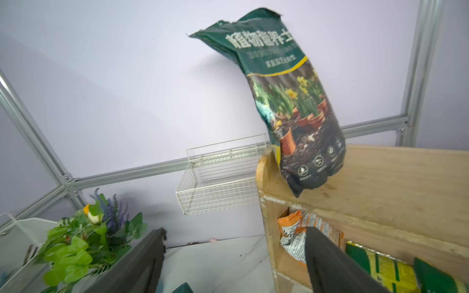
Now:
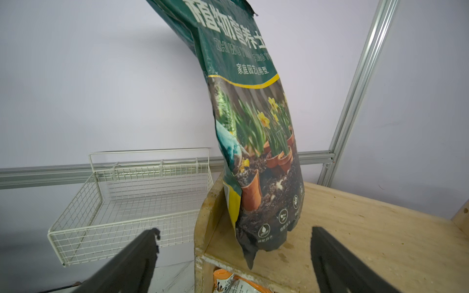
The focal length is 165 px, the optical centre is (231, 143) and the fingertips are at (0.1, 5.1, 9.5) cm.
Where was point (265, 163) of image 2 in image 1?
[295, 123]
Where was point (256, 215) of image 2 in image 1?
[293, 158]
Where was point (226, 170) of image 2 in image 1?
[268, 132]
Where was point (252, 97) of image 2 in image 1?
[281, 80]
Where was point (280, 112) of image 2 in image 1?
[310, 85]
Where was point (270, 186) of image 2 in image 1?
[302, 138]
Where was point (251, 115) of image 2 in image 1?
[280, 92]
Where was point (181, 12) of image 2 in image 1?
[226, 45]
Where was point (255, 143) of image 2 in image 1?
[285, 109]
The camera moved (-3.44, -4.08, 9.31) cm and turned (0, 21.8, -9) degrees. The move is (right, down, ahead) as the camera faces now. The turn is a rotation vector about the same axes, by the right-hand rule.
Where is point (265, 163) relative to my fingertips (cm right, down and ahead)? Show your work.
Match in image 1: (295, 123)
Lens distortion: small, but non-square pixels can throw off triangulation
Estimated depth: about 17.7 cm
Right of the camera: about 3.6 cm
Down from the camera: about 2.0 cm
Offset = (right, down, depth) - fingertips = (3.6, 2.0, 17.7) - (0.1, 5.1, 9.5) = (3.5, -3.1, 8.2) cm
Would the fingertips close on that exact spot? no
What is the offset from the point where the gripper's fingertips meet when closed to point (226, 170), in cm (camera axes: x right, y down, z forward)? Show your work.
Match in image 1: (268, 132)
Lens distortion: small, but non-square pixels can throw off triangulation
Estimated depth: about 16.5 cm
Right of the camera: about -0.6 cm
Down from the camera: about 2.5 cm
Offset = (right, down, depth) - fingertips = (-0.6, 2.5, 16.5) - (0.1, 5.1, 9.5) = (-0.7, -2.6, 7.0) cm
Would the fingertips close on that exact spot? no
